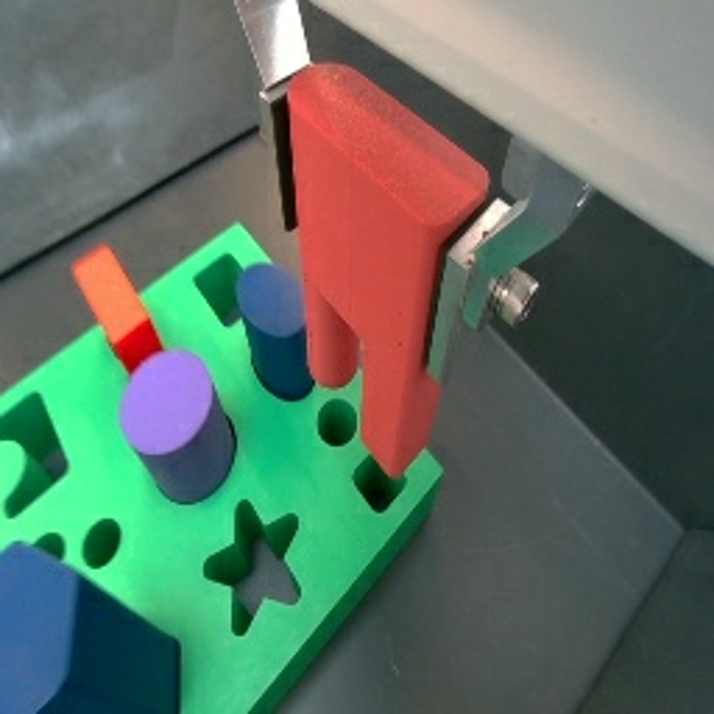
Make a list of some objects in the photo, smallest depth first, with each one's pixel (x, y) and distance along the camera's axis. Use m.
1. blue hexagonal block: [65, 645]; 0.136 m
2. purple cylinder: [171, 411]; 0.231 m
3. blue cylinder: [269, 299]; 0.264 m
4. green peg board: [302, 478]; 0.267 m

